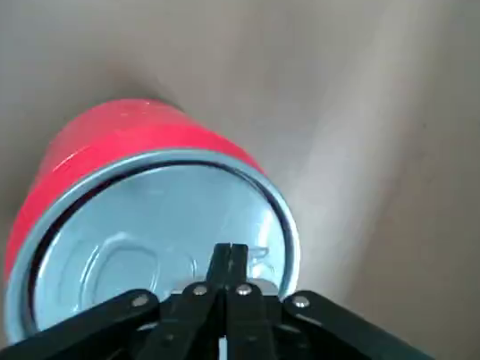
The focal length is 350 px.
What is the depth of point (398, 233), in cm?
58.1
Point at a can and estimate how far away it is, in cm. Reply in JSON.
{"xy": [137, 190], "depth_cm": 18.6}
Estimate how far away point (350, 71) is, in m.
0.47
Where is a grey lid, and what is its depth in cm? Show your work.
Location: (147, 232)
Opposite edges: (43, 255), (289, 217)
Span in pixels = sqrt((289 - 43)**2 + (255 - 217)**2) = 249 px
Physical span ~ 14.0 cm
Depth = focal length * physical span / span in pixels = 350 * 14.0 / 249 = 19.7 cm
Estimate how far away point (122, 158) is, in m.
0.18
